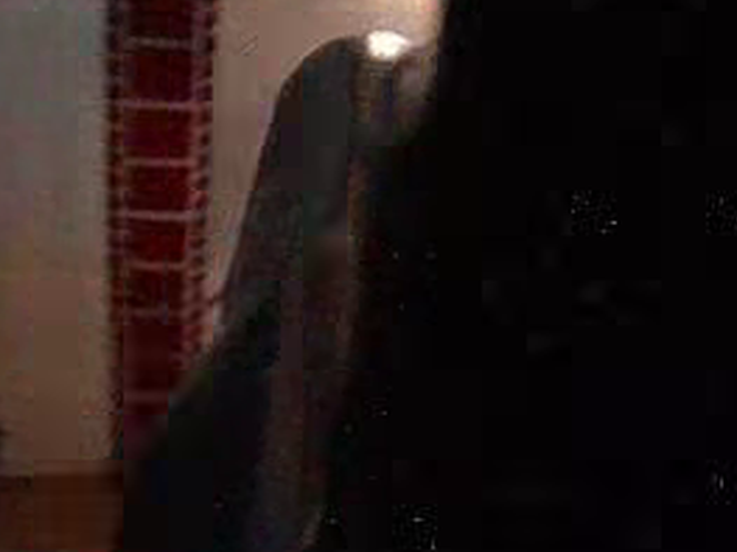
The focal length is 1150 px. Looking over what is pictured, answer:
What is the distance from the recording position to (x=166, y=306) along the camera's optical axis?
2.908ft

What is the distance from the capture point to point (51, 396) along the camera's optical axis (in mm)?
962

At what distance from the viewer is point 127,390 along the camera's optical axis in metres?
0.949

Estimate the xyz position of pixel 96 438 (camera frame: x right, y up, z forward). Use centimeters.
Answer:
(-23.0, -13.5, 99.8)

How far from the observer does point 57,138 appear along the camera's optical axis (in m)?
0.781

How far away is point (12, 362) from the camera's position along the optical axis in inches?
36.66

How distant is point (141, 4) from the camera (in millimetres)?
710

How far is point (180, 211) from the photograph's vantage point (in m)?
0.825

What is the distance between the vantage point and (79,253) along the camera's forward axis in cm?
85.4

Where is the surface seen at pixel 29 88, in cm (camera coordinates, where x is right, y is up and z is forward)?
(-22.4, 12.4, 75.2)

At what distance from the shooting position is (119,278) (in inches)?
34.07

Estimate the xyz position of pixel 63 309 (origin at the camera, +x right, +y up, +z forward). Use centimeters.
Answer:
(-23.4, -2.4, 89.3)
